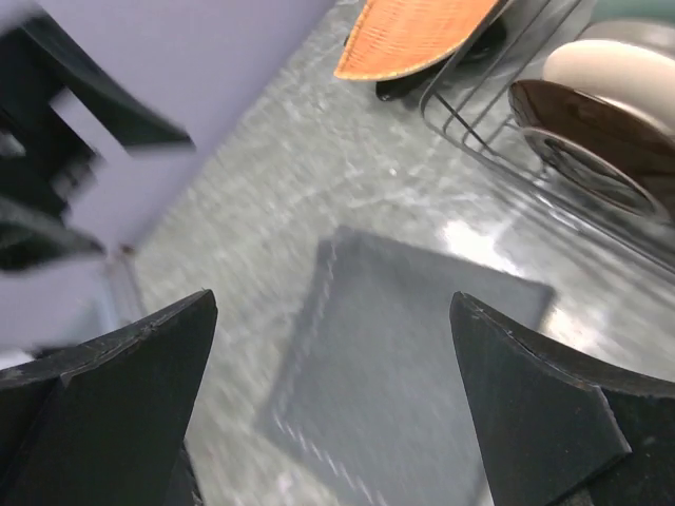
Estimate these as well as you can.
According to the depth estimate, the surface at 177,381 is 11.7 cm from the camera.
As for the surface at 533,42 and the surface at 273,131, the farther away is the surface at 273,131.
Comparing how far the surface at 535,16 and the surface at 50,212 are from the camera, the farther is the surface at 535,16.
